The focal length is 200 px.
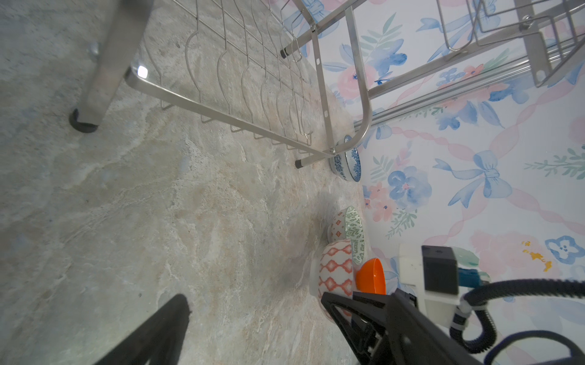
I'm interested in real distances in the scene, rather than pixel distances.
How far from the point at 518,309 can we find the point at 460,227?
0.757 feet

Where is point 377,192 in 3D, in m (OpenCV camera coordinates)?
(0.357, 0.022, 0.810)

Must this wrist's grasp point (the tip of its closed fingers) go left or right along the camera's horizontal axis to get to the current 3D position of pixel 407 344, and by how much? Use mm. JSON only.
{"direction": "right", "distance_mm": 47}

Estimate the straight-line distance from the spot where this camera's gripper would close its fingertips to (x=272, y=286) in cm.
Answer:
21.8

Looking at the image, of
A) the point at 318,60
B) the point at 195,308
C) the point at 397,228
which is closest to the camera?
the point at 195,308

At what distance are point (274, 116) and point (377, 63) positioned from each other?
42.8cm

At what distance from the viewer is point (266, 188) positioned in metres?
0.321

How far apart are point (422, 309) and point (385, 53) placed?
0.617 m

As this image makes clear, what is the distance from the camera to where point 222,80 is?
284mm

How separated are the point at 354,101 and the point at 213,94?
0.618 metres

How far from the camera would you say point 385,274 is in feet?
2.465

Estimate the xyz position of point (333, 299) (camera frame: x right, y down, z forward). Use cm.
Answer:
(5.5, 12.6, 24.7)

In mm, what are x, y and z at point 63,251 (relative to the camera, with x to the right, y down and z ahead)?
(-153, 41, 139)

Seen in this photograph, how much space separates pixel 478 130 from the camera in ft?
2.159

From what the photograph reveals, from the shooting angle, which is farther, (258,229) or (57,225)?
(258,229)

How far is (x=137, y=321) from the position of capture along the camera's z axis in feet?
0.538

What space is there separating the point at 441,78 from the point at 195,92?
0.782 meters

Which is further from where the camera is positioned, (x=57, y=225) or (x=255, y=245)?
(x=255, y=245)

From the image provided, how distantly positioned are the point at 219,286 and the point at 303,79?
0.467 meters

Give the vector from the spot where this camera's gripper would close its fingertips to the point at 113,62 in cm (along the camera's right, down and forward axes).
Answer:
(-9.1, -11.3, 1.4)

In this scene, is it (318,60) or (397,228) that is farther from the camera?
(397,228)

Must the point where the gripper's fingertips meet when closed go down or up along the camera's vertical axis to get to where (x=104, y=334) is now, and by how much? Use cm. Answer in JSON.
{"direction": "down", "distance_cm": 4.9}

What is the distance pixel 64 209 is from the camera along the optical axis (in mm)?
142

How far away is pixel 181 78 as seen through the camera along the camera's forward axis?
0.233 meters

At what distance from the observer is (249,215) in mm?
283

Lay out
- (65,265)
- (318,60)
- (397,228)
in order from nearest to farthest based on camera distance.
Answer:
(65,265) < (318,60) < (397,228)

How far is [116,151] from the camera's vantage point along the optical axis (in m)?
0.173
